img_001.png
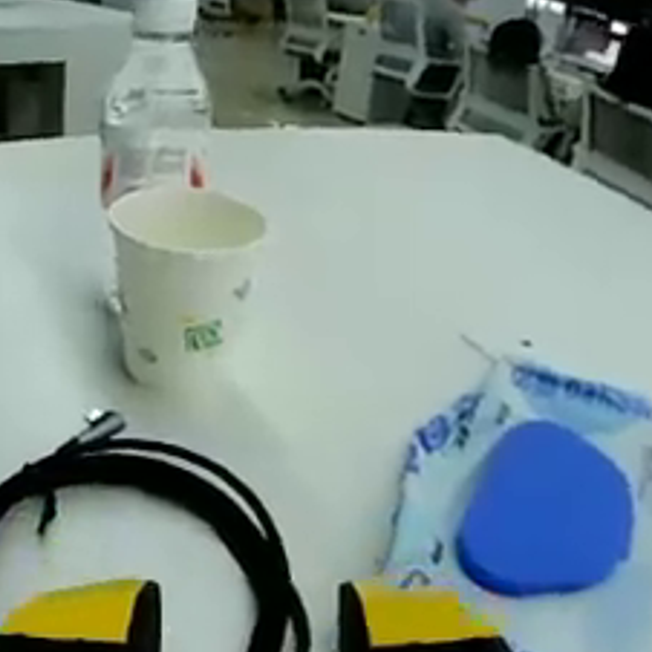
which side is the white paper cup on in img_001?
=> left
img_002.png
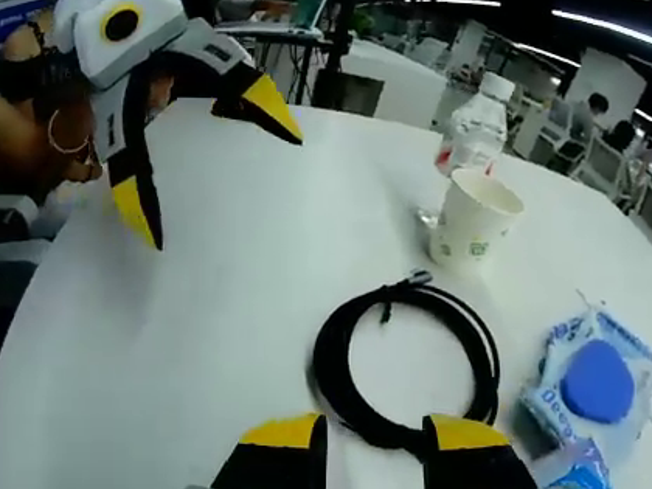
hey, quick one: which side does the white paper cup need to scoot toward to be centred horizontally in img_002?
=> left
